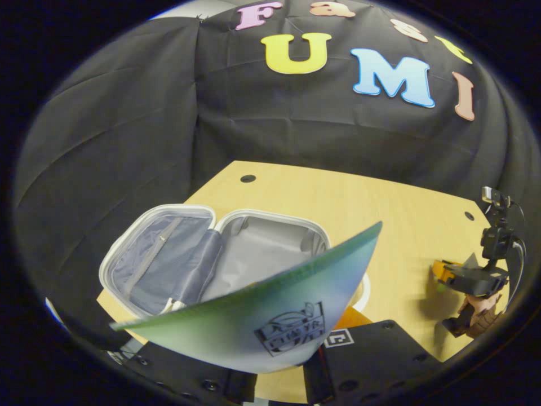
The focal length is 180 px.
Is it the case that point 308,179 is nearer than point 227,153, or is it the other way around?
point 308,179

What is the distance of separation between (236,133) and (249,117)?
14.5 cm

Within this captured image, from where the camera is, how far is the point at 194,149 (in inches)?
46.54

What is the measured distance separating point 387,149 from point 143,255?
102.9 centimetres

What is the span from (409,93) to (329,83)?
0.396 metres

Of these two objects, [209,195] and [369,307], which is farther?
[209,195]

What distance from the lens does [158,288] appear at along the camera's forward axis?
0.846 ft

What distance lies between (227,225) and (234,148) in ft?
2.630

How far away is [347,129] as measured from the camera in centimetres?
73.7

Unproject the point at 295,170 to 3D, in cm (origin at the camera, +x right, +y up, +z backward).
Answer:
(10.8, 16.5, -78.6)

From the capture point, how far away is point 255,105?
856 millimetres

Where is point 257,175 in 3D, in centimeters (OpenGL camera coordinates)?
(-5.5, 13.5, -76.0)

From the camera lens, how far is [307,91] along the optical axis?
0.709 metres

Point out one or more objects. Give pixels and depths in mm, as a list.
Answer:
- open suitcase [213,254]: 329 mm
- green packet [280,304]: 48 mm

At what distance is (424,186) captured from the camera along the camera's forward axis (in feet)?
2.284

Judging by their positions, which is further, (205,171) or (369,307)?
(205,171)

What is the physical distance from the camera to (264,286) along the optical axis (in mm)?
46

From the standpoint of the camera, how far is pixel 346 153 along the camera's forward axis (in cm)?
80.0
